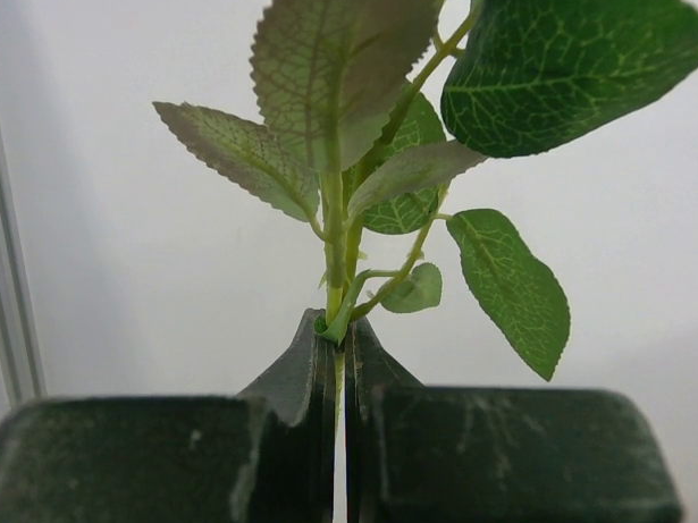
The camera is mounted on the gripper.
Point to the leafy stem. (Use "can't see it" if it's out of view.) (334, 236)
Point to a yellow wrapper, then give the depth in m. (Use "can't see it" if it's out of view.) can't see it
